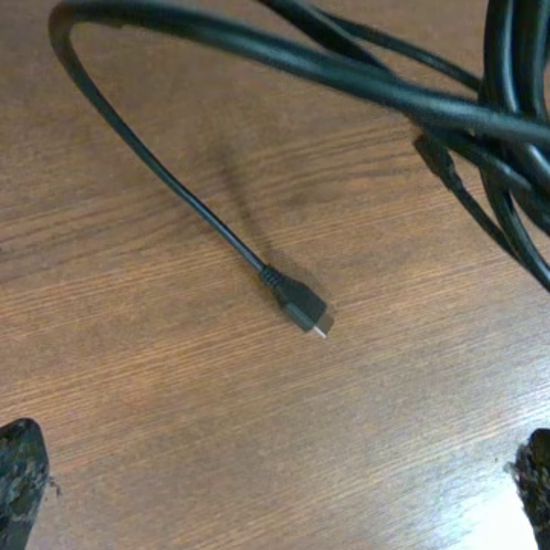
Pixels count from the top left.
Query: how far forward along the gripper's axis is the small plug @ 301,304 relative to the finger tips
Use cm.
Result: 18.0cm
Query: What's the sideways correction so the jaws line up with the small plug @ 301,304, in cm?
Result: right: 0.5cm
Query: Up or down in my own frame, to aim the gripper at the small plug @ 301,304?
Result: down
